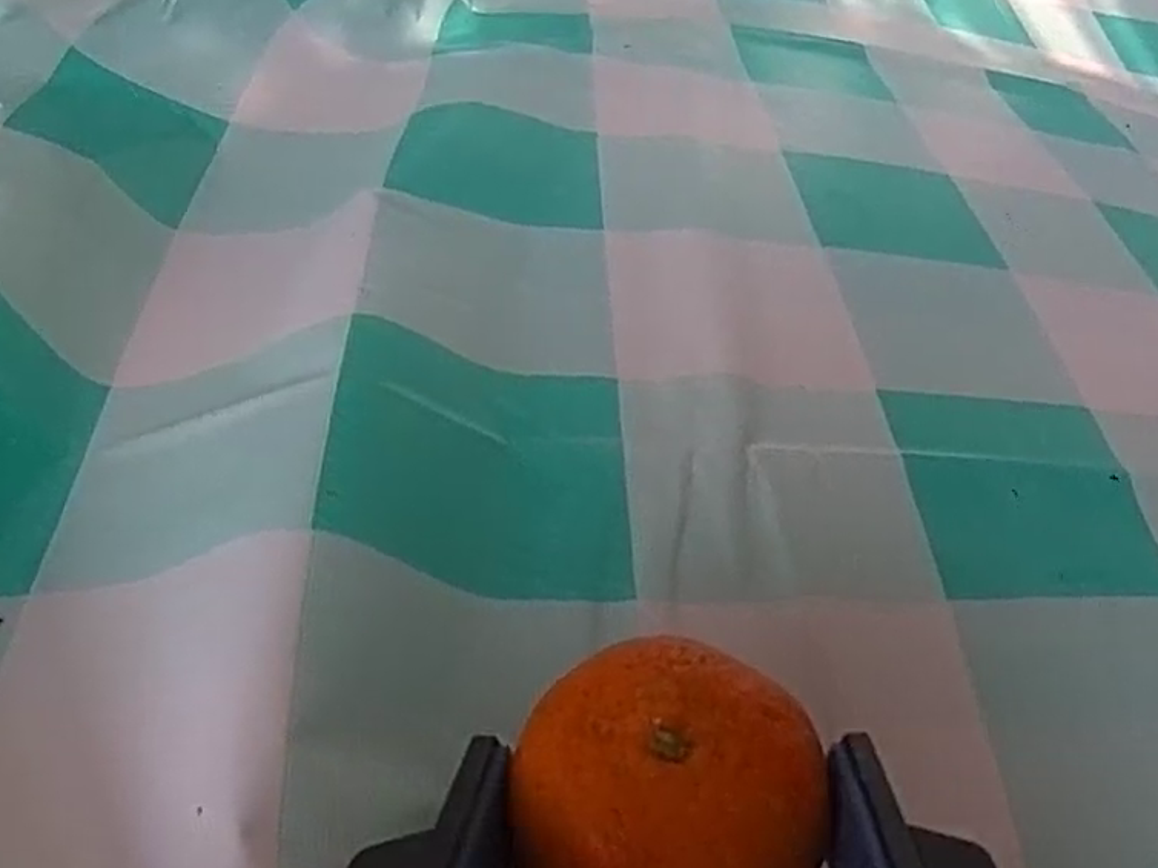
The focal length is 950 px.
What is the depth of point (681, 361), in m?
0.198
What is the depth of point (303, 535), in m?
0.134
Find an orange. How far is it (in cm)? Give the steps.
Pixel: (665, 775)
Opposite edges: (509, 801), (827, 801)
Size in pixels = 827 - 509 = 318 px
Real size ~ 3.7 cm
Distance = focal length * real size / size in pixels = 950 * 3.7 / 318 = 11.1 cm
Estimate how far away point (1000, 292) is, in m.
0.240
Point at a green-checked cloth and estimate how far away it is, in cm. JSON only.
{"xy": [315, 200], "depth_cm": 22.0}
